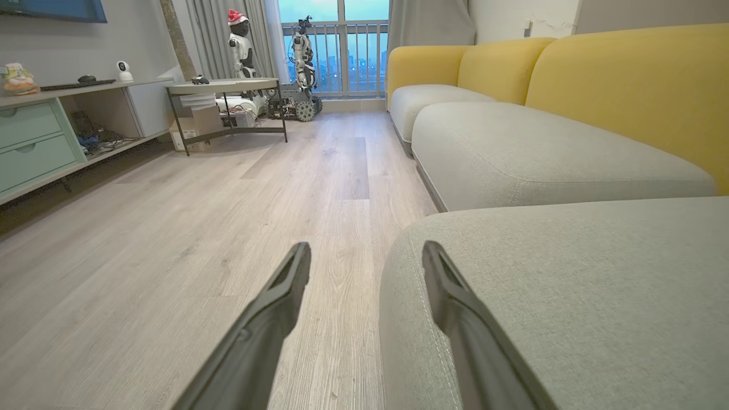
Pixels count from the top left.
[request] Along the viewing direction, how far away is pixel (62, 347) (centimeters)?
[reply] 67.3
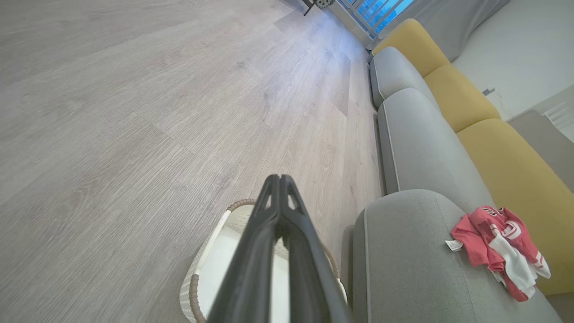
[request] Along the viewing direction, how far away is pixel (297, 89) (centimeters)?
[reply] 119.3
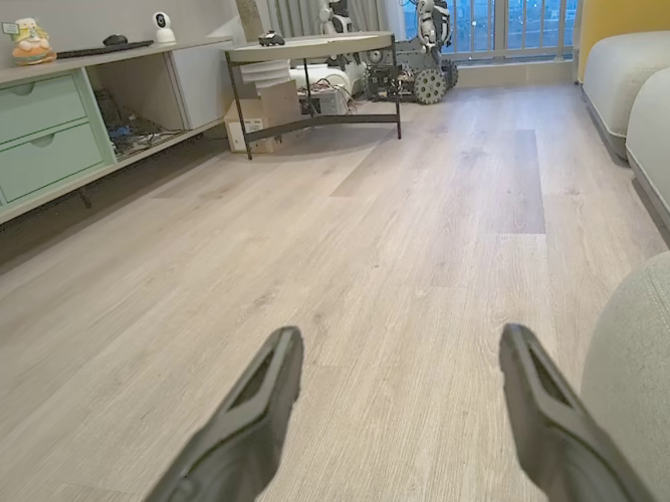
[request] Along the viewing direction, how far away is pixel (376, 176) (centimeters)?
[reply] 197.3
